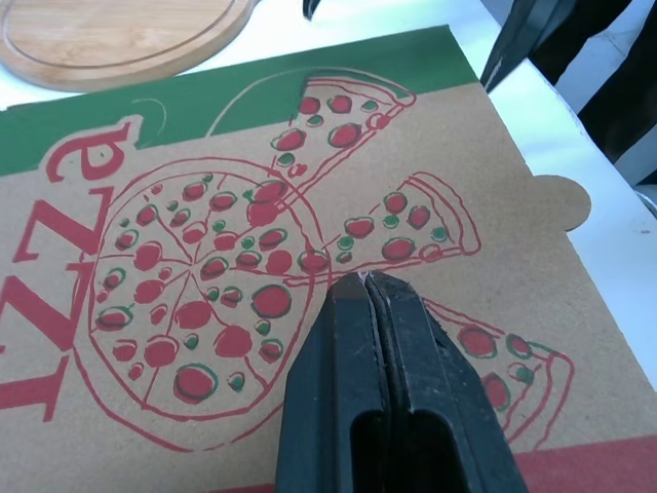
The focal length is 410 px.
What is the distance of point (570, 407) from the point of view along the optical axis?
8.3cm

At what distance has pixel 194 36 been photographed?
0.665 ft

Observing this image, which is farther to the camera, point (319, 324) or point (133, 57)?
point (133, 57)

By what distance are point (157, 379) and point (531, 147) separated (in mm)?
129

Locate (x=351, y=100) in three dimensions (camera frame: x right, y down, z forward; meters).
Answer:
(0.008, -0.056, 0.153)

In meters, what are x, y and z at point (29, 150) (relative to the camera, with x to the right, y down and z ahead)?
(-0.127, -0.041, 0.168)

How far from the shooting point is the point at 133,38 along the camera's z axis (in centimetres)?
21.1

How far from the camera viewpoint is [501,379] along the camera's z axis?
0.289 ft

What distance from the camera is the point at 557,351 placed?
0.09m

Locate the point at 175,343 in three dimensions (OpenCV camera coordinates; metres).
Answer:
(-0.042, 0.026, 0.107)

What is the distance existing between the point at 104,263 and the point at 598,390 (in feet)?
0.45

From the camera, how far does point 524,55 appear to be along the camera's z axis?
0.484 feet

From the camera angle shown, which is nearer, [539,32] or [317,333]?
[317,333]

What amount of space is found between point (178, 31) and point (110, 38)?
4.1cm

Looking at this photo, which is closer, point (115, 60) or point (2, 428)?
point (2, 428)

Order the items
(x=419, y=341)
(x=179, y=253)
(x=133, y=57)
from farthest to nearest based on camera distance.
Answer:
(x=133, y=57) → (x=179, y=253) → (x=419, y=341)

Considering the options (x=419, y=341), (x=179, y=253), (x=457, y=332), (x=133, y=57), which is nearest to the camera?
(x=419, y=341)

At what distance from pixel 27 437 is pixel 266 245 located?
3.01 inches

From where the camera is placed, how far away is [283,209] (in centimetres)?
12.8

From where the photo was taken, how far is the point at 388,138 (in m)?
0.14

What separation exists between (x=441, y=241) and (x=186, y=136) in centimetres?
10.7

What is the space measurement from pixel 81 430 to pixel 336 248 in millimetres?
79

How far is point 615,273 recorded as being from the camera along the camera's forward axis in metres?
0.10
